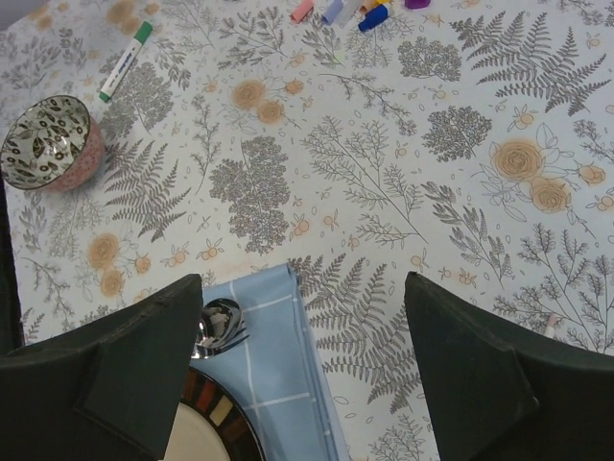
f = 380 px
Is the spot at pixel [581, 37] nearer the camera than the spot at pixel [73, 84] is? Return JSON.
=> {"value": true}
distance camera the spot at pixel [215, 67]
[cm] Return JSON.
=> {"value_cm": 45.5}
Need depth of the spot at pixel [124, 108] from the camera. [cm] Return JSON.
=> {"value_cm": 47.2}
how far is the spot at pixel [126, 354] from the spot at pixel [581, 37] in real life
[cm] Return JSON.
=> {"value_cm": 45.3}
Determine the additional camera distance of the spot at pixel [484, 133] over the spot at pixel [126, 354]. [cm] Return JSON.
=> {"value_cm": 25.9}
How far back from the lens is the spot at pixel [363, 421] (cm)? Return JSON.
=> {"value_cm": 29.6}
